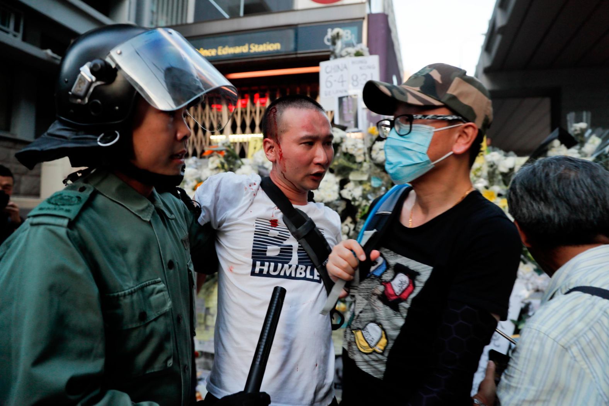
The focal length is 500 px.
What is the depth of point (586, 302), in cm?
73.2
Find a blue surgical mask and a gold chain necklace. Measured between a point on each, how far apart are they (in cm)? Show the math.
Blue surgical mask: at (410, 153), depth ≈ 97.3 cm
Gold chain necklace: at (453, 206), depth ≈ 92.2 cm
Difference across the image ≈ 12.2 cm
Depth difference = 97.3 − 92.2 = 5.1 cm
Total distance = √(difference across the image² + depth difference²) = √(12.2² + 5.1²) = 13.2 cm
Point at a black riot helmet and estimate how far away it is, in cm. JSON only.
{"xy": [116, 92], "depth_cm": 77.6}
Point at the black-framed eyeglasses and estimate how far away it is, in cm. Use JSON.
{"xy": [407, 123], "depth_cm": 97.9}
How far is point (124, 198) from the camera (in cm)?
81.0
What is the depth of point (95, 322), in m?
0.687
